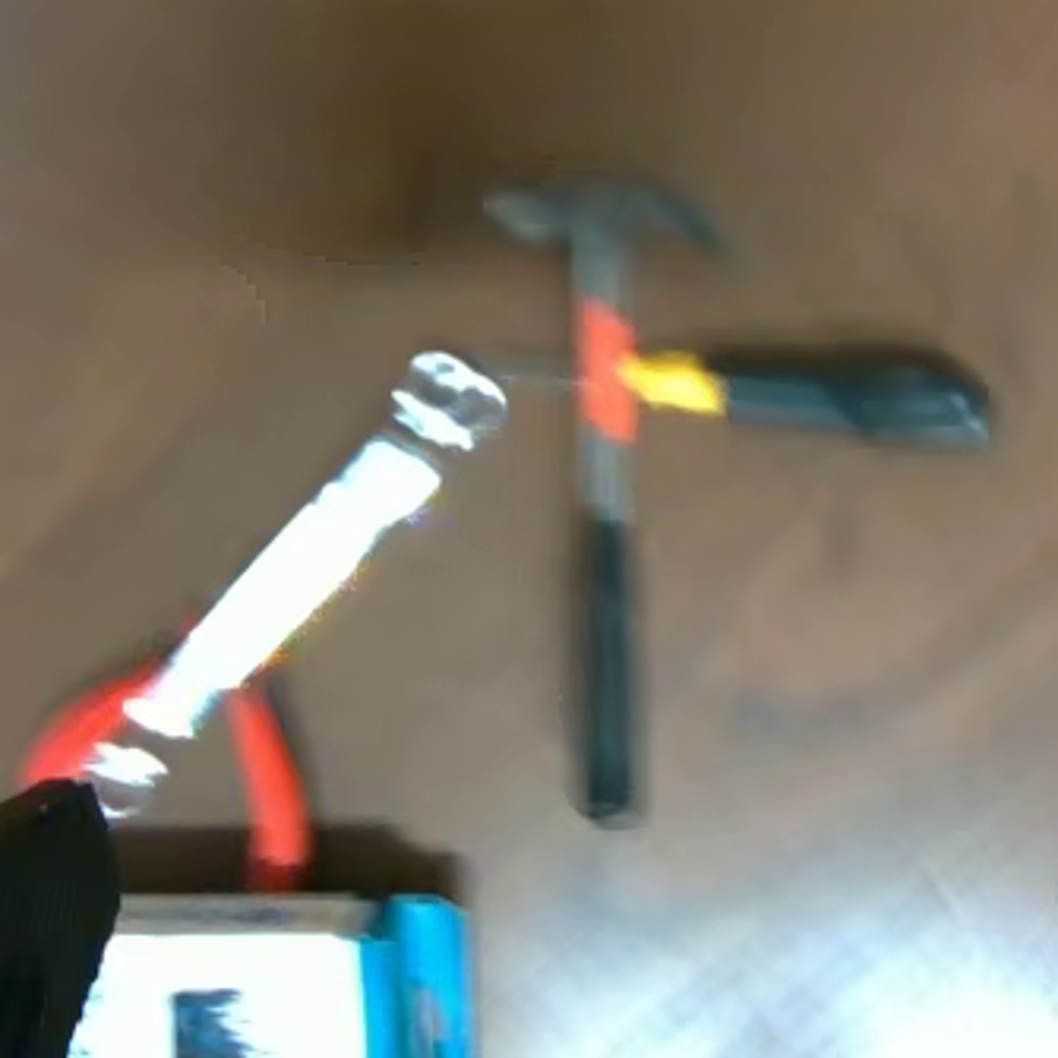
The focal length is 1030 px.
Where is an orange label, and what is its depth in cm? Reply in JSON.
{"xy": [607, 405], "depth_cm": 30.4}
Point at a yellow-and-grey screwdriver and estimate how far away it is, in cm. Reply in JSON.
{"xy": [904, 396], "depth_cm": 29.1}
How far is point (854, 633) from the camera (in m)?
0.294
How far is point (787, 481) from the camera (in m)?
0.298
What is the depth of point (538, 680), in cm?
30.0
